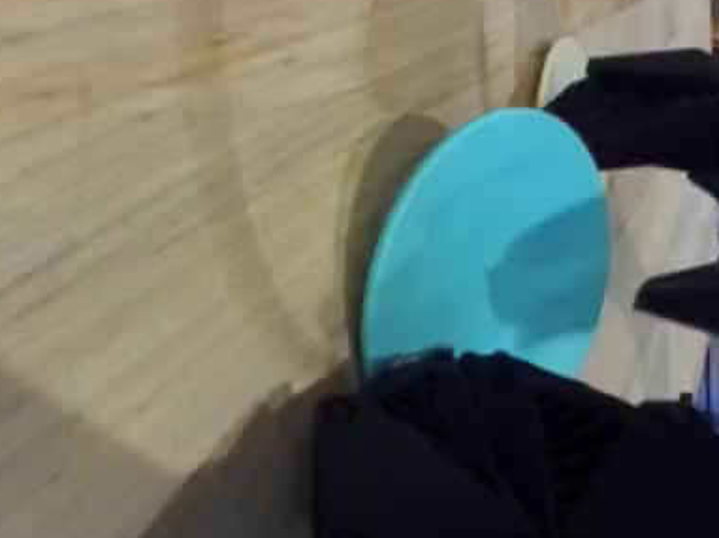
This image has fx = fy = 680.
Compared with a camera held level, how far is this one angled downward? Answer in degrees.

31

